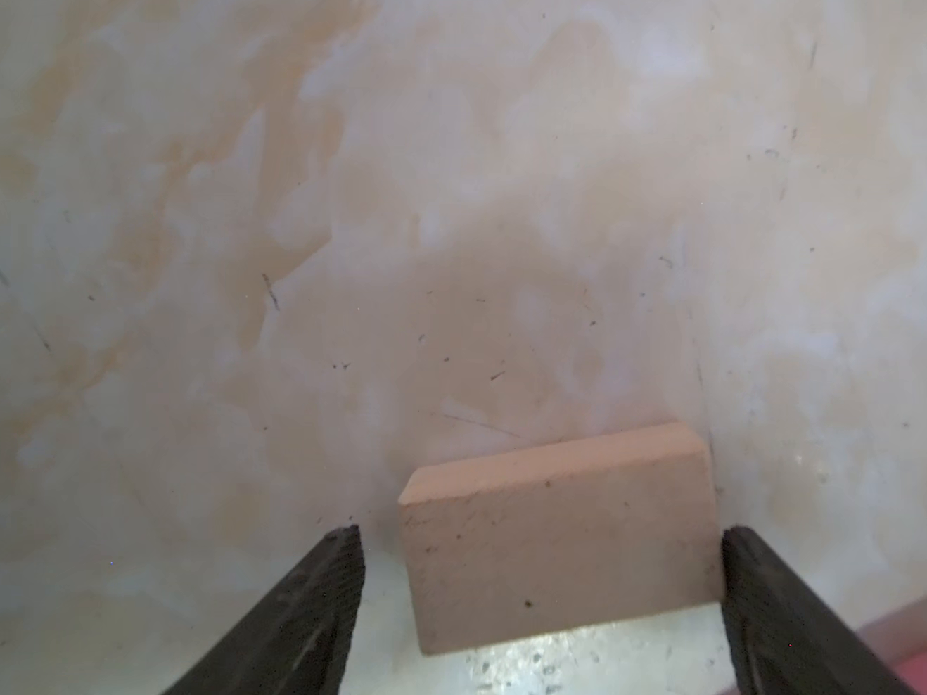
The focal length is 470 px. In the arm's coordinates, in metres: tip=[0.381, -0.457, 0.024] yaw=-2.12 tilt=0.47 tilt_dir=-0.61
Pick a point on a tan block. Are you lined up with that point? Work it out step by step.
Tan block: at (558, 544)
Where the gripper would land: (533, 558)
Offset right in the image ≈ 0.004 m
Offset up in the image ≈ 0.009 m
Image right, in the arm's axes = (cos(yaw), sin(yaw)) = (cos(-2.12), sin(-2.12)) = (-0.522, -0.853)
Image up, in the arm's axes = (-sin(yaw), cos(yaw)) = (0.853, -0.522)
Move = offset right * image right + offset up * image up = 0.004 * (-0.522, -0.853) + 0.009 * (0.853, -0.522) = (0.006, -0.008) m
New position = tip + move = (0.381, -0.457) + (0.006, -0.008) = (0.387, -0.465) m
Distance to move = sqrt(0.006^2 + (-0.008)^2) = 0.010 m
Lined up (within 0.02 m)? 0.010 < 0.02, so yes
